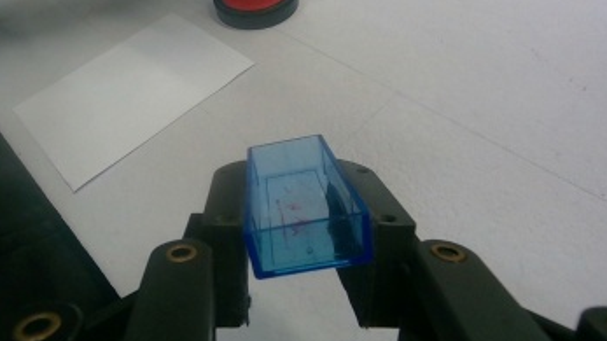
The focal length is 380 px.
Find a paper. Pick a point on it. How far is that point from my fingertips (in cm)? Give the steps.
Where the fingertips would meet: pixel (286, 192), depth ≈ 11.2 cm
Paper: pixel (105, 107), depth ≈ 26.6 cm
Forward = object depth - fingertip depth = 26.6 - 11.2 = 15.4 cm
Right of the fingertips ≈ -11.4 cm
Down from the fingertips ≈ -5.1 cm
Straight-line distance = √(forward² + right² + down²) = √(15.4² + (-11.4)² + (-5.1)²) = 19.8 cm
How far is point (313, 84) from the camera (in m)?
0.254
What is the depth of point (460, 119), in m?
0.224
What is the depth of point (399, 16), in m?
0.284
